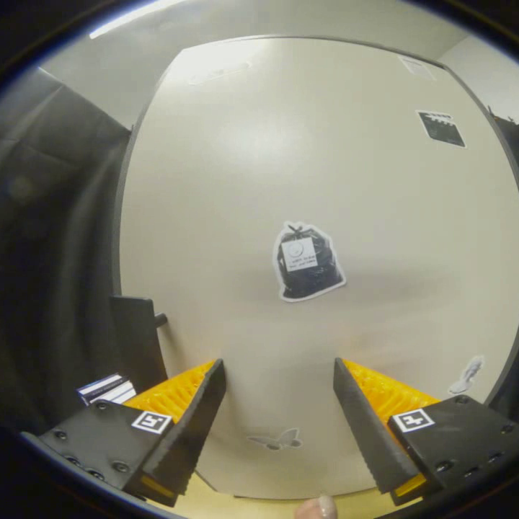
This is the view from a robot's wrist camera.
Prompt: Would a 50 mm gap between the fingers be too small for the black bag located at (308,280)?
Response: Nope.

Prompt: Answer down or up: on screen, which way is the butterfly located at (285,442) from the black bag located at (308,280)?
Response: Down.

